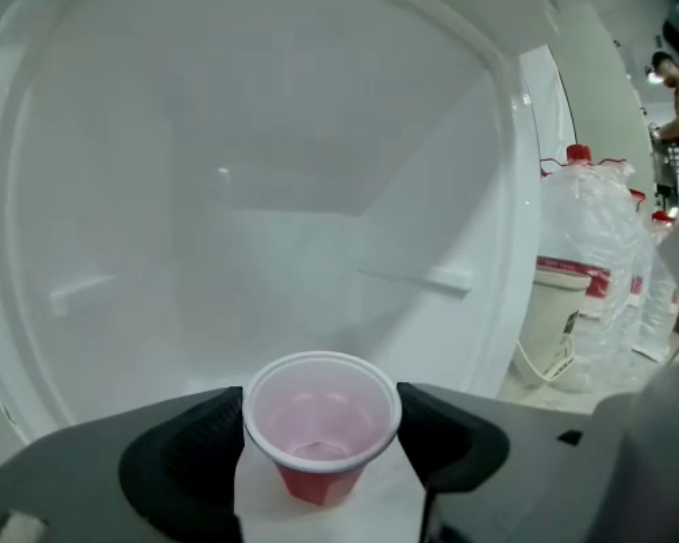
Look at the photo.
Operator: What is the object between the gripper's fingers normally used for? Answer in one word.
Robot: Drinking
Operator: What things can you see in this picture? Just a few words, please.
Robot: Cup, gripper, white bin-like interior, clear plastic bottles, white bucket
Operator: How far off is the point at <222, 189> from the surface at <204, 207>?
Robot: ~2.5 centimetres
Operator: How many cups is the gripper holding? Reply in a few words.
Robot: Just one cup
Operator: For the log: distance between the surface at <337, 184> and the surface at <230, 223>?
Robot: ~12.1 centimetres
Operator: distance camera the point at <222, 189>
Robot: ~17.8 centimetres
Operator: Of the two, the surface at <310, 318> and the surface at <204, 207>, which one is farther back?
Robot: the surface at <310, 318>
